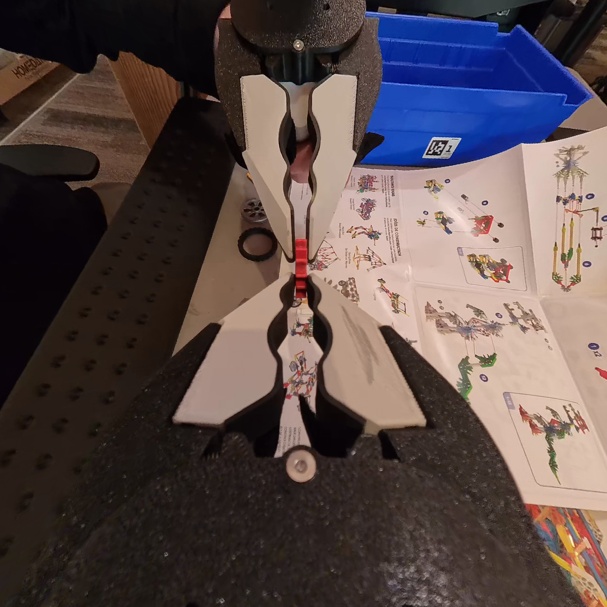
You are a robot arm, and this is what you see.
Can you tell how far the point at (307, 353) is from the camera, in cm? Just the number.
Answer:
23.6
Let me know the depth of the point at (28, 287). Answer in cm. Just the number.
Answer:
22.9
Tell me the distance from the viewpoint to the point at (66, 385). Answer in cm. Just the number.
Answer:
19.3
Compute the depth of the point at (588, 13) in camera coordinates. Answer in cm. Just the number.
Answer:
66.6
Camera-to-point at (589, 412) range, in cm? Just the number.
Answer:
22.0
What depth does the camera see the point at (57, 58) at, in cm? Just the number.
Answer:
30.7
